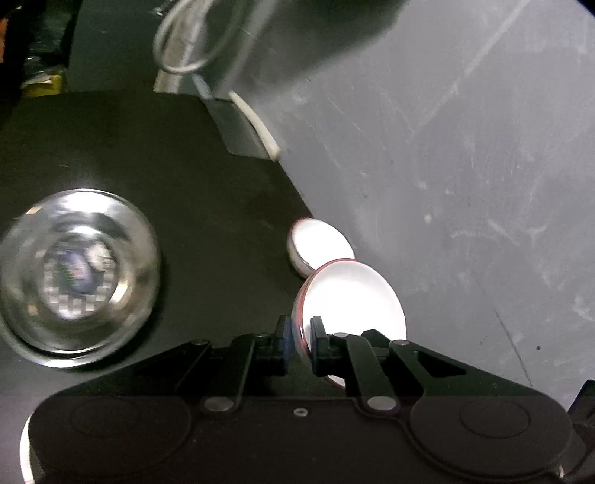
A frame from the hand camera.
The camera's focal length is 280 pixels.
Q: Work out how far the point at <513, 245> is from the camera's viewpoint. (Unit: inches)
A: Approximately 8.2 in.
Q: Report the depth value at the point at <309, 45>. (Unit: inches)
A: Approximately 14.3 in.
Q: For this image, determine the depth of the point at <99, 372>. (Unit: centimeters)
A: Approximately 16.1 cm.
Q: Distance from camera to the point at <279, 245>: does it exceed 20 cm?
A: Yes.
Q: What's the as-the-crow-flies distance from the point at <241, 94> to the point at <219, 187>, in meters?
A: Approximately 0.326 m.
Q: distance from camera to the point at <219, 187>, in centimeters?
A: Approximately 34.5 cm.
